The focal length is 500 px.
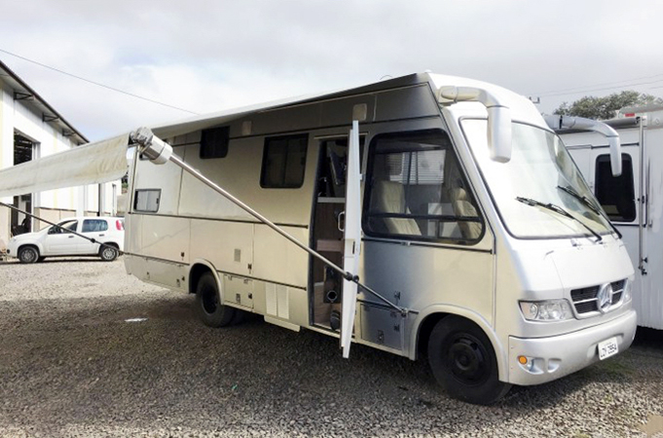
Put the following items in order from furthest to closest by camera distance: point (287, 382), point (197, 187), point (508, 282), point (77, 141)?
point (77, 141), point (197, 187), point (287, 382), point (508, 282)

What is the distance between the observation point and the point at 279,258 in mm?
5324

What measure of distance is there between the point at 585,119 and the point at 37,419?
588cm

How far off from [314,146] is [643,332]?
4.80 metres

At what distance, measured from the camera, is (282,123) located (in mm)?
5469

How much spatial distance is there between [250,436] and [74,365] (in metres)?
2.52

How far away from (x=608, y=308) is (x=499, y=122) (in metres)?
1.89

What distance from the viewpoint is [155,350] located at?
5609 mm

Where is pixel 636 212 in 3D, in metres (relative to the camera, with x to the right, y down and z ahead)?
(3.38, -0.07, 5.59)

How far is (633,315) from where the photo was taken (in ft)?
14.6

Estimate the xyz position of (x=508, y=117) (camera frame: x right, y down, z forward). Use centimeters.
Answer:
(123, -71, 350)

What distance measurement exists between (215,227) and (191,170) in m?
2.37

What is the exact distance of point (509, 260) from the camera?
11.9 feet

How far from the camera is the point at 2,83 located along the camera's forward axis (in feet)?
53.5

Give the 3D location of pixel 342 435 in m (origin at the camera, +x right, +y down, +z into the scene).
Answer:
(0.08, 1.57, 3.65)

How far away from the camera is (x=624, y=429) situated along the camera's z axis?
375 centimetres

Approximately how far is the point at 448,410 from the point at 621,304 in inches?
69.4

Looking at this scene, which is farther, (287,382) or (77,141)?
(77,141)

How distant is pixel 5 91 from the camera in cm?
1675

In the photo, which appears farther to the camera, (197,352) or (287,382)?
(197,352)

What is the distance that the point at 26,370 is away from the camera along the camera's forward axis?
5.01 m

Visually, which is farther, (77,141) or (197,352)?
(77,141)

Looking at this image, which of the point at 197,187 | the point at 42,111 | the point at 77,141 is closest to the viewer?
the point at 197,187
